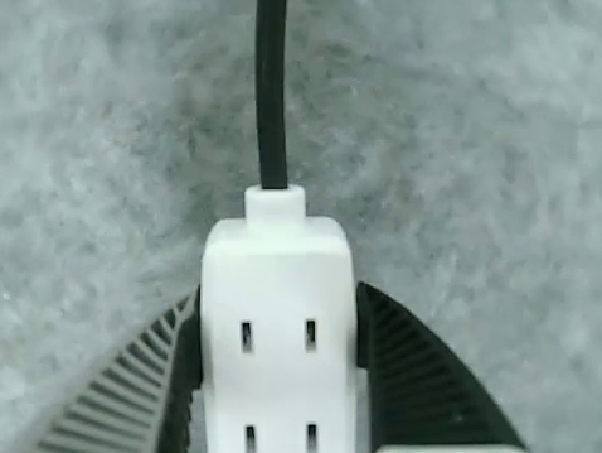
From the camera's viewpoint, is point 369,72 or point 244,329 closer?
point 244,329

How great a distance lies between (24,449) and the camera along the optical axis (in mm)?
80

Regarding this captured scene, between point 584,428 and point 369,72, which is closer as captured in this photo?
point 369,72

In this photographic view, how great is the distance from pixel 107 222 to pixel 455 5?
0.101 m

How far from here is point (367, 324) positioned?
0.378 ft

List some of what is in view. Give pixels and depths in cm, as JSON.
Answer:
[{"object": "grey carpet", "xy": [538, 90], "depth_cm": 14.2}]

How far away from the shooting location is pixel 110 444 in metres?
0.082

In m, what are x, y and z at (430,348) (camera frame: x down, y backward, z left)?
(0.022, -0.105, -0.023)

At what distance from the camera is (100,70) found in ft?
0.447

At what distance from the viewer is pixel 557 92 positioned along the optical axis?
0.466 ft

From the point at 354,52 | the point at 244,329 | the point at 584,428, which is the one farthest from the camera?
the point at 584,428

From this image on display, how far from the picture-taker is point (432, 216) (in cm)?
14.7

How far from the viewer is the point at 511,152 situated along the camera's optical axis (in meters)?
0.144

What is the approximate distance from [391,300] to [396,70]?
0.057 m

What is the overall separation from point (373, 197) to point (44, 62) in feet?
0.287

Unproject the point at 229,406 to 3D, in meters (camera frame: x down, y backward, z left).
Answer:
(0.036, -0.115, 0.014)

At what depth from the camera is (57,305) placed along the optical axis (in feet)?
0.478

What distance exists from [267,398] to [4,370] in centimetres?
7.8
